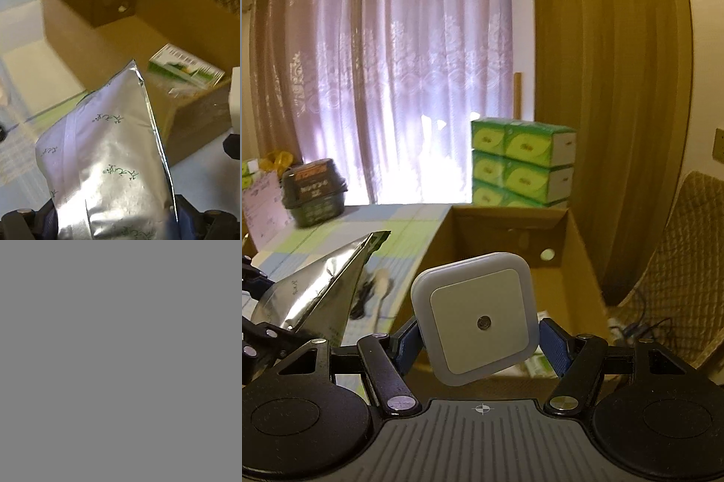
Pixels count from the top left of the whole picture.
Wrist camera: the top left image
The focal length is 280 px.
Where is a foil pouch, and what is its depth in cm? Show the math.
Position in the image: (108, 162)
Opposite edges: (47, 185), (167, 165)
Size in the image = sqrt((167 - 47)**2 + (185 - 165)**2) = 122 px
Real size ~ 5.9 cm
Depth = focal length * real size / size in the image = 280 * 5.9 / 122 = 13.5 cm
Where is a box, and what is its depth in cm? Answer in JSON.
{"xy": [197, 113], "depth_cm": 27.8}
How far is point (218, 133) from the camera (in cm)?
37.2
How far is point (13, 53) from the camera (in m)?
0.47
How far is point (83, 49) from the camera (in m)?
0.36
